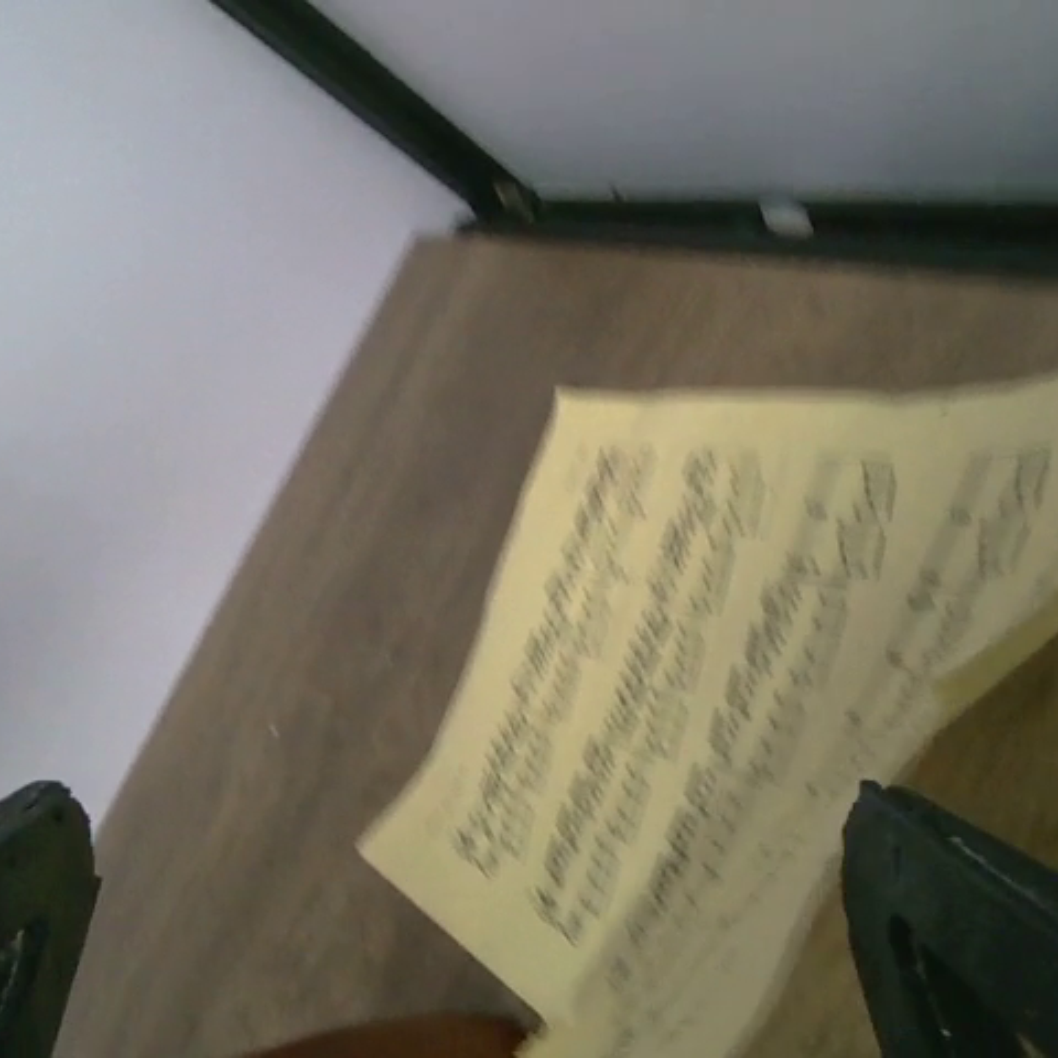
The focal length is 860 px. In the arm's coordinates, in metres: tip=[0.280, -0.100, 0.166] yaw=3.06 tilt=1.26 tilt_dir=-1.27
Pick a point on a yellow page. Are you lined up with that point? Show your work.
Yellow page: at (739, 585)
Where the gripper would land if lowered straight down: (1040, 997)
Offset right in the image ≈ -0.044 m
Offset up in the image ≈ 0.120 m
Image right, in the arm's axes = (cos(yaw), sin(yaw)) = (cos(3.06), sin(3.06)) = (-0.997, 0.082)
Image up, in the arm's axes = (-sin(yaw), cos(yaw)) = (-0.082, -0.997)
Move = offset right × image right + offset up × image up = -0.044 × (-0.997, 0.082) + 0.120 × (-0.082, -0.997) = (0.034, -0.123) m
Goal = tip + move = (0.280, -0.100) + (0.034, -0.123) = (0.314, -0.223) m
Length of the move = √(0.034² + (-0.123)²) = 0.128 m
Lined up (within 0.02 m)? 0.128 ≥ 0.02, so no
